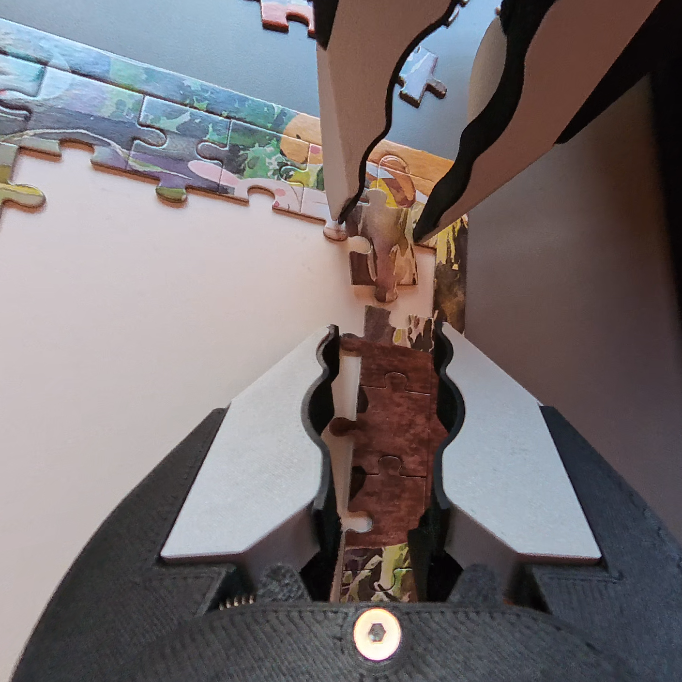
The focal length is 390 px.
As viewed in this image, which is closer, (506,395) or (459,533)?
(459,533)

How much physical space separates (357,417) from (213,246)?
3.36 inches

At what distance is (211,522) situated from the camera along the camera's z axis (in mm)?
70

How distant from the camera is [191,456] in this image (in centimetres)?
8.4

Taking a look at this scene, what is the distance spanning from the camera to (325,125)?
0.127 metres

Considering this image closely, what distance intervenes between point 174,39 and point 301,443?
0.178 m

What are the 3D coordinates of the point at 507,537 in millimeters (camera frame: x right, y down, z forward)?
(28, 33, 60)

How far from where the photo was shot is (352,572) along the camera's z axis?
13.8cm

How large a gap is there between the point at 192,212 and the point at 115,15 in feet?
0.276

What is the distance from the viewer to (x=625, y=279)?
198 millimetres

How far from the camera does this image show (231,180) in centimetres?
16.4

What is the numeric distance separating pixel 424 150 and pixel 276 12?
0.086 m

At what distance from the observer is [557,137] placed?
0.383ft

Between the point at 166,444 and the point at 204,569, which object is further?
the point at 166,444

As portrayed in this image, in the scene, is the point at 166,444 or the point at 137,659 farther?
the point at 166,444

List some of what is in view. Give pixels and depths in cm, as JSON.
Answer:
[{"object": "white board", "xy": [151, 300], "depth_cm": 14.8}, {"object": "brown column", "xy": [392, 426], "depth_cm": 15.4}]

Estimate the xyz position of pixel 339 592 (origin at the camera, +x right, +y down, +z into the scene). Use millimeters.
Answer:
(0, 91, 135)

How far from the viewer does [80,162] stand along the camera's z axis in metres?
0.156
